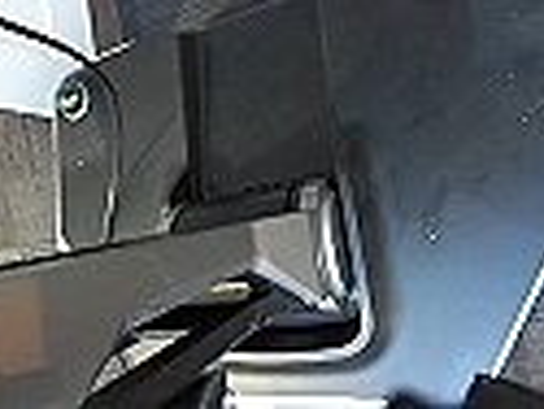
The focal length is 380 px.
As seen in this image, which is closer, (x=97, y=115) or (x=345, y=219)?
(x=345, y=219)

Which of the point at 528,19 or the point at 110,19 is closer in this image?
the point at 528,19

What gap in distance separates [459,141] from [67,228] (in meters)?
0.52

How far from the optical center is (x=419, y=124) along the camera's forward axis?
1.232 feet

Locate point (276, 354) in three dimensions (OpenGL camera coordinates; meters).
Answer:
(0.005, -0.156, -0.394)

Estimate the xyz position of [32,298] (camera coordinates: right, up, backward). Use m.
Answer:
(-0.068, -0.027, -0.110)

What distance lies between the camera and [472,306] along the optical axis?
347 millimetres

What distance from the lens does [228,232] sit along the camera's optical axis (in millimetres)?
221

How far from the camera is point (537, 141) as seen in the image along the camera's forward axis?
33.6 cm

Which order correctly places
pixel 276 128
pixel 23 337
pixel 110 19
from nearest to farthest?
pixel 23 337
pixel 276 128
pixel 110 19

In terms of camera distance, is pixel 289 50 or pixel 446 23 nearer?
pixel 446 23

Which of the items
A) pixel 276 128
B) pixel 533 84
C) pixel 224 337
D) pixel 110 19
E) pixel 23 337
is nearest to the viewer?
pixel 23 337

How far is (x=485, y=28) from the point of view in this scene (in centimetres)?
35.8

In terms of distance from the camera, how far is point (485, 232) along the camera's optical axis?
34.7 cm

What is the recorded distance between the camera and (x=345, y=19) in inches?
16.27

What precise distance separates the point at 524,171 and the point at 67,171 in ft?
1.87

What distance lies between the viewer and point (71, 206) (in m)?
0.55

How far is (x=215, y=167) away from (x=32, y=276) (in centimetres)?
38.5

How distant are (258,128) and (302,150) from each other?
6.7cm

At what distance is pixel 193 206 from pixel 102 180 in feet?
0.70

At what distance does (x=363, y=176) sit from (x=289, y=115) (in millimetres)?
127

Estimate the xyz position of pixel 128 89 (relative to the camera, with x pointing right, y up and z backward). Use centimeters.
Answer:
(-19.6, 15.8, -52.4)

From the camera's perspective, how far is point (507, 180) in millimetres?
343
